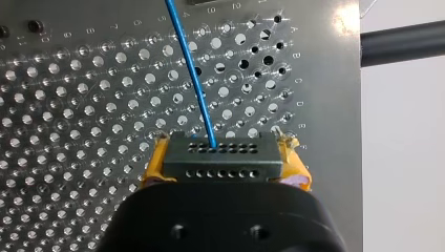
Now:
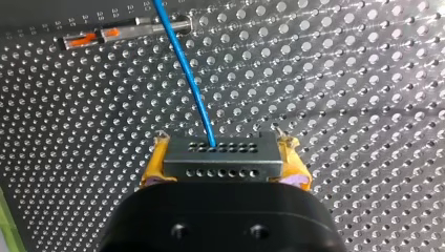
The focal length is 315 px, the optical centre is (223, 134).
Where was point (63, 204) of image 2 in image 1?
out of view
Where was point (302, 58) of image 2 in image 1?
[30, 130]
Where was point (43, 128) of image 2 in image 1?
out of view
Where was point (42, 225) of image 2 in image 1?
out of view
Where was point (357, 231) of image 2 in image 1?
out of view
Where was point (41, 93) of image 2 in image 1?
out of view
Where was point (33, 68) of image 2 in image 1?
out of view
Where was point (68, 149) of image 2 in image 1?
out of view
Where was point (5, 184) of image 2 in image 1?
out of view
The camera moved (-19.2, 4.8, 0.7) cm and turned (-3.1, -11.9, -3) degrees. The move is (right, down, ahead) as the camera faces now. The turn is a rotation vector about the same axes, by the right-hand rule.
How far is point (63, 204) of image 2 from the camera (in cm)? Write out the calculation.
Match in image 1: out of view, so can't triangulate
Depth ≈ 48.8 cm
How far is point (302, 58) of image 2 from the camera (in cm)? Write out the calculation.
Match in image 1: (30, 130)
Lens distortion: small
With the camera's turn undone = (30, 130) rotated by (3.1, 11.9, 3) degrees = (111, 107)
Parallax in x = 111 - 302 = -191 px
Pixels from centre = 111 - 223 = -112 px
Depth = (focal length × move right - pixels from centre × move ahead) / parallax = (315 × (-19.2) - (-112) × 0.7) / (-191) = (-6048 - (-78.4)) / (-191) = -5969.6 / (-191) = 31.3 cm
